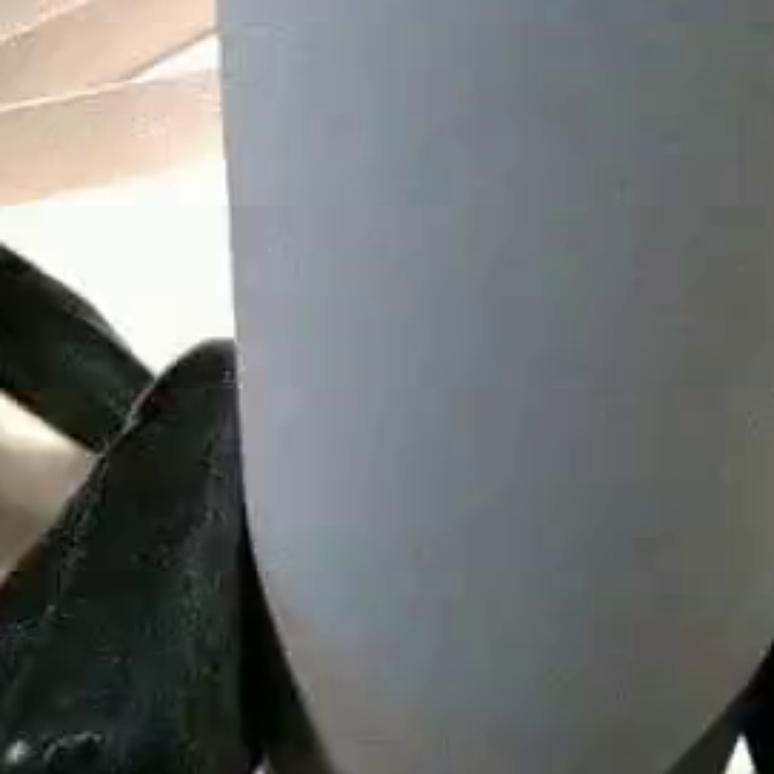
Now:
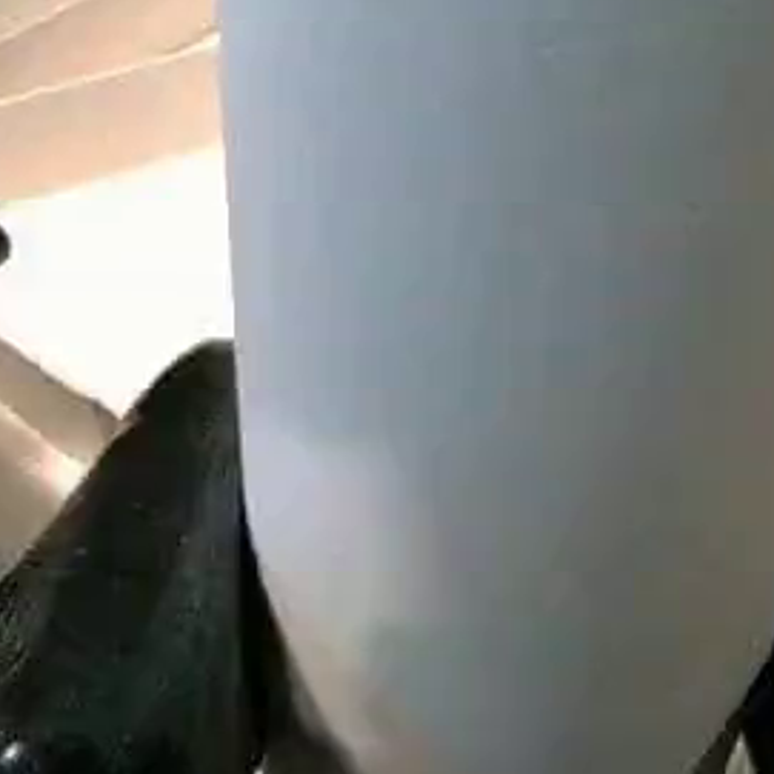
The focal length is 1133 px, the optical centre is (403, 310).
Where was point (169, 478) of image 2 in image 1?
on the gripper
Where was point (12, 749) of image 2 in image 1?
on the gripper
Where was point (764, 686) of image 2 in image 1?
on the gripper
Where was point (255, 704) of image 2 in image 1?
on the gripper
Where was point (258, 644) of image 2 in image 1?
on the gripper
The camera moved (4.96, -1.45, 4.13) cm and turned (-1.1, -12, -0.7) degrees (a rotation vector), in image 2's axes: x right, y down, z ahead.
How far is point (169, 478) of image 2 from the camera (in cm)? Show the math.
In image 1: it moves with the camera, so can't triangulate
Estimated depth: about 7.2 cm
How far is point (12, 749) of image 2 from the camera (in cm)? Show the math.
In image 1: it moves with the camera, so can't triangulate
Estimated depth: about 5.4 cm
